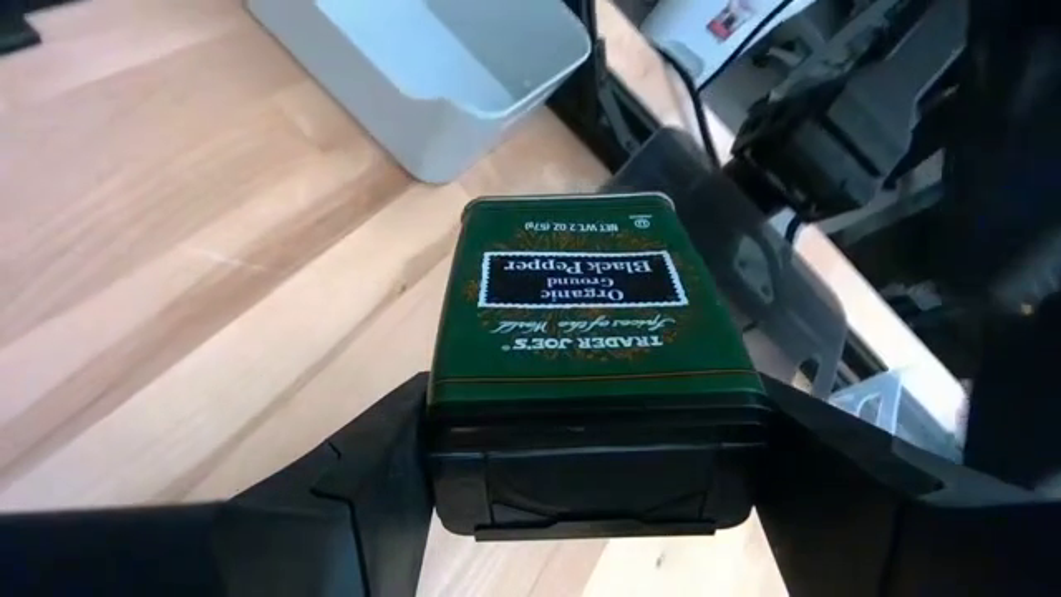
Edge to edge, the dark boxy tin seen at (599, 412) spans five centimetres.
